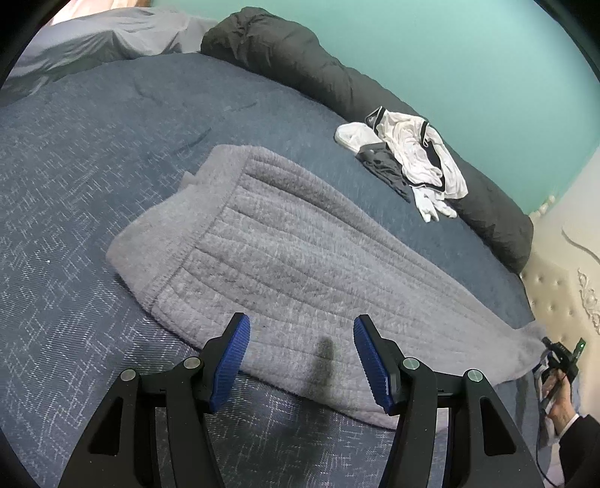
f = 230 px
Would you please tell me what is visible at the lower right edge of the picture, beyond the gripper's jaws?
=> A hand holding a dark device
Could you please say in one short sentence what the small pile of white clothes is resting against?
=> The white clothes are resting against the dark grey rolled bedding.
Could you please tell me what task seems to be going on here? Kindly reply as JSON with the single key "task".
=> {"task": "handling or folding a grey garment laid out on a bed"}
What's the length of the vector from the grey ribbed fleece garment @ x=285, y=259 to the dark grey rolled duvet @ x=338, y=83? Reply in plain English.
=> Looks like 27.9 inches.
